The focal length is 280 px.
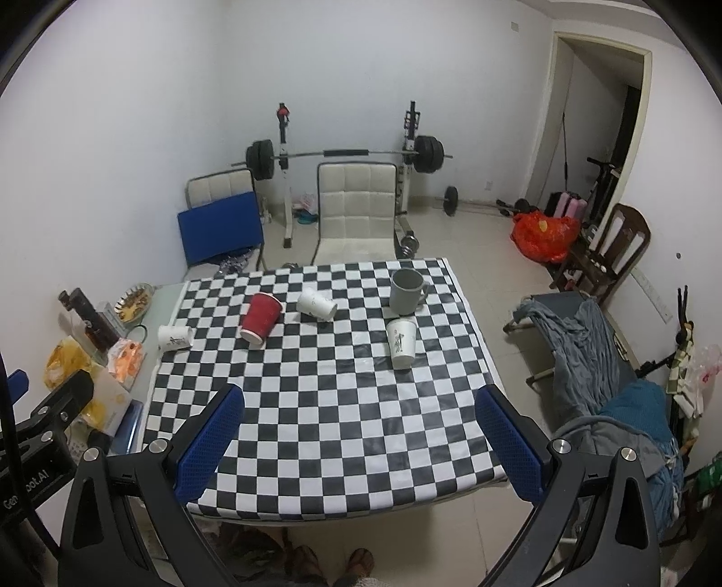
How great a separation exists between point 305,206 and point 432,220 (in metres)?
1.177

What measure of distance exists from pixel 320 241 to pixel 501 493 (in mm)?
1584

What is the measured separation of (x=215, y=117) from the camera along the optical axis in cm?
146.7

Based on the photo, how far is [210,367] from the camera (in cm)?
61.2

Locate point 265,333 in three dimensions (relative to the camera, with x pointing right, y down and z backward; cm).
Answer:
(-23.0, 6.6, -65.0)

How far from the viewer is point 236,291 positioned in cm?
79.1

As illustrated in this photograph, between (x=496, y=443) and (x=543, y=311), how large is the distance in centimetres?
160.9

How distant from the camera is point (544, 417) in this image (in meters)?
1.201

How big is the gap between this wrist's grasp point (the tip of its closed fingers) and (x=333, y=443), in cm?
45.6

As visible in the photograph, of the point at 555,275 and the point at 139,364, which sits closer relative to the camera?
the point at 139,364

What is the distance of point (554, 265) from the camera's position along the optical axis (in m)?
2.059

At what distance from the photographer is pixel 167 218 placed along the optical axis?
1.070 m

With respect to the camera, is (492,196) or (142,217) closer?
(142,217)

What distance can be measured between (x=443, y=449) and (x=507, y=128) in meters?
2.850

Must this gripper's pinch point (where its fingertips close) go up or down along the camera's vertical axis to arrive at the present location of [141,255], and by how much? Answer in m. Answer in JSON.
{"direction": "up", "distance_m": 0.243}

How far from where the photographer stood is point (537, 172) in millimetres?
2348

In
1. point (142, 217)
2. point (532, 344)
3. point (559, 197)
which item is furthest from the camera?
point (559, 197)

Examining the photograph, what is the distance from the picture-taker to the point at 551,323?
130.7cm

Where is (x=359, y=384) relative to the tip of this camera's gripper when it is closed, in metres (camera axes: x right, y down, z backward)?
(-0.002, 0.138, -0.479)

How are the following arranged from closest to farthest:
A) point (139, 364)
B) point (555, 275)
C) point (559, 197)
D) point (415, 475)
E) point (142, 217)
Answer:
point (415, 475)
point (139, 364)
point (142, 217)
point (555, 275)
point (559, 197)

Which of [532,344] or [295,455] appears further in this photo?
[532,344]

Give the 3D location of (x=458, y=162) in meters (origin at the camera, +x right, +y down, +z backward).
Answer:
(0.946, -1.386, -2.322)

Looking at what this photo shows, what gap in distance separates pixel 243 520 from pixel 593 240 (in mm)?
2755

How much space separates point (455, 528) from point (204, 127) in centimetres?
259.6

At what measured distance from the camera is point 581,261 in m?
1.527

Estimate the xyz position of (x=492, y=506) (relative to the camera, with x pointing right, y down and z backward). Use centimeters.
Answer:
(60.1, 90.9, -91.1)

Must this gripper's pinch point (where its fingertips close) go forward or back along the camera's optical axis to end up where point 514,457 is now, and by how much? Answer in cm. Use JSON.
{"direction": "back", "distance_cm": 5.5}
